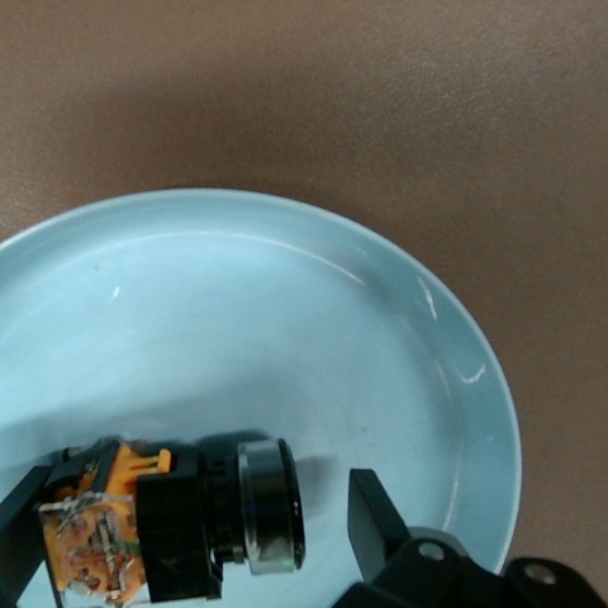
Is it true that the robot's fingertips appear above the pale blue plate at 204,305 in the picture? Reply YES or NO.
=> NO.
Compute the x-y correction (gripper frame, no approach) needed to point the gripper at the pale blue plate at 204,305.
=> Translate 0.1 inches right and 2.6 inches up.
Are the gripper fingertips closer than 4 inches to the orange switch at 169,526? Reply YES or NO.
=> YES
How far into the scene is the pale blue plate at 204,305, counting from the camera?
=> Its depth is about 5.3 inches.
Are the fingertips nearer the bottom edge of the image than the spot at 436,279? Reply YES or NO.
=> YES.
